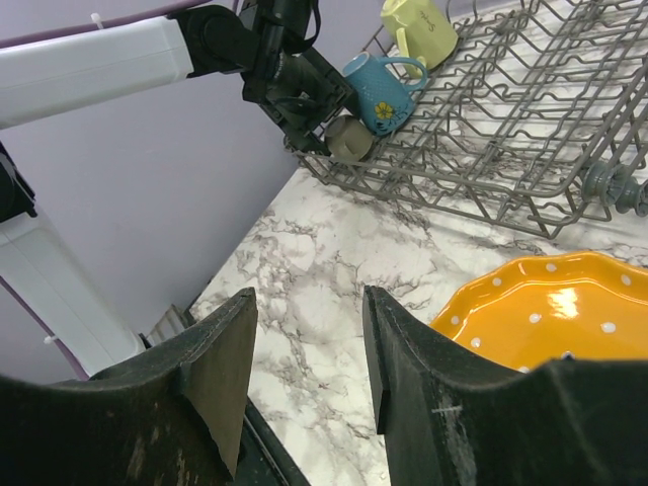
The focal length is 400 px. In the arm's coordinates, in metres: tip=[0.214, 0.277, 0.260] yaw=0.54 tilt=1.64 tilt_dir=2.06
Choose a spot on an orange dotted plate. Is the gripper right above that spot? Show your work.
Orange dotted plate: at (539, 309)
Spot straight below the gripper: (517, 464)
Gap right in the image ~ 0.060 m
Gap up in the image ~ 0.083 m
Image right, in the arm's axes = (cos(yaw), sin(yaw)) = (cos(0.54), sin(0.54)) = (0.858, 0.514)
Image up, in the arm's axes = (-sin(yaw), cos(yaw)) = (-0.514, 0.858)
Move = gap right * image right + gap up * image up = 0.060 * (0.858, 0.514) + 0.083 * (-0.514, 0.858) = (0.009, 0.102) m
Goal = tip + move = (0.214, 0.277) + (0.009, 0.102) = (0.223, 0.379) m
Length of the move = sqrt(0.009**2 + 0.102**2) = 0.102 m
Lined up (within 0.02 m)? 0.102 >= 0.02, so no
